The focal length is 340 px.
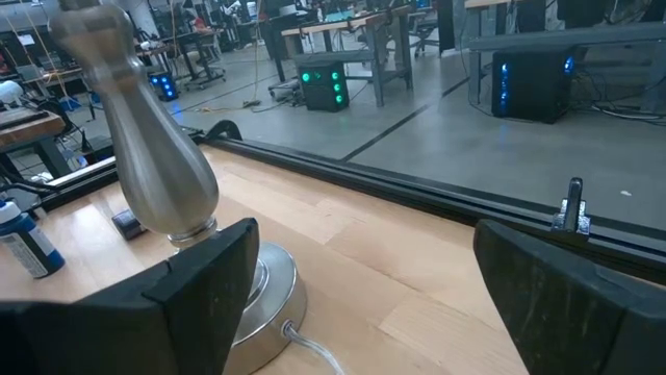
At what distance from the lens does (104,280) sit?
37.4cm

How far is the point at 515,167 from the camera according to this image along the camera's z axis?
171.1cm

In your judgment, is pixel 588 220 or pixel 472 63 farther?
pixel 472 63

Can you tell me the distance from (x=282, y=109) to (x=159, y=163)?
3.179 meters

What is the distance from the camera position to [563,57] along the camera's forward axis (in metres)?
1.864

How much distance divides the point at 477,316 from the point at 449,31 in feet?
12.309

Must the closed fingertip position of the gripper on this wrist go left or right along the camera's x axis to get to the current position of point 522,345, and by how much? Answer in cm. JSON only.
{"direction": "right", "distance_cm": 3.7}

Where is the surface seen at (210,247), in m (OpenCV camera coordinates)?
(-0.030, 0.014, 0.082)

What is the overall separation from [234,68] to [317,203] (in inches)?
155.18

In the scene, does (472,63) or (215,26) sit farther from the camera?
(215,26)

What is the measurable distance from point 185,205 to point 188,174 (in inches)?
0.83

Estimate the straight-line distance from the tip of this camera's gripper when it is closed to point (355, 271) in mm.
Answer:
213

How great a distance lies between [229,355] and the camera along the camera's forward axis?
0.758ft

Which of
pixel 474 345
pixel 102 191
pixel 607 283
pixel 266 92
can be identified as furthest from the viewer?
pixel 266 92

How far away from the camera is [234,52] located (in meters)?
4.238

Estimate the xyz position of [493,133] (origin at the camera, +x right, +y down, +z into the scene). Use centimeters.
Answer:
(99.4, -33.8, 207.6)

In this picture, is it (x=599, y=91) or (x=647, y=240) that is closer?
(x=647, y=240)

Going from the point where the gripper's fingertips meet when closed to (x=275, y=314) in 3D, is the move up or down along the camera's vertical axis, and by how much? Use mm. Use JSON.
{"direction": "down", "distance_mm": 73}

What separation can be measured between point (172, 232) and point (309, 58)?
3.109 m

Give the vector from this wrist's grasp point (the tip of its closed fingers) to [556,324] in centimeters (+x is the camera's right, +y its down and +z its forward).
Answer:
(3.7, 1.1, -3.8)

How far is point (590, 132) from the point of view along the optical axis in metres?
1.879

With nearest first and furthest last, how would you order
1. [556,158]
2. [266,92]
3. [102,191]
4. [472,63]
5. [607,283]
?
1. [607,283]
2. [102,191]
3. [556,158]
4. [472,63]
5. [266,92]

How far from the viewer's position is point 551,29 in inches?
84.09

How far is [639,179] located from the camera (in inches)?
57.39

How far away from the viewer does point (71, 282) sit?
0.385 meters

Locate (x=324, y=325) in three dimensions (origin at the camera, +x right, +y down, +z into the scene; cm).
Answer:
(-0.8, 11.0, 26.8)

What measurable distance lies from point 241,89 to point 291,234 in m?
3.444
